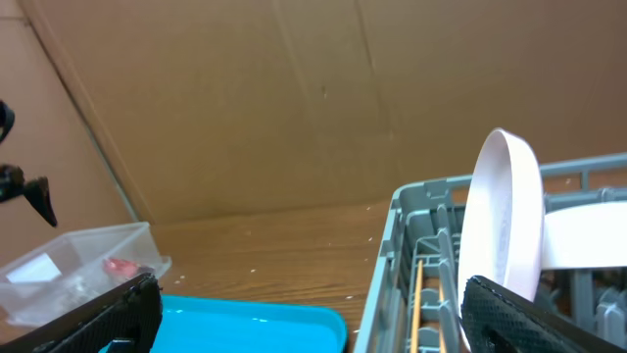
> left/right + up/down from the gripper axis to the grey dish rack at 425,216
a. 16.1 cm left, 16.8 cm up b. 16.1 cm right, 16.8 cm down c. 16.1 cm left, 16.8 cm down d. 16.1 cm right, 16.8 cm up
b
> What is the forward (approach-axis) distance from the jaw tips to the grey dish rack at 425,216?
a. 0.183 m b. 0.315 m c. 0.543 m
b
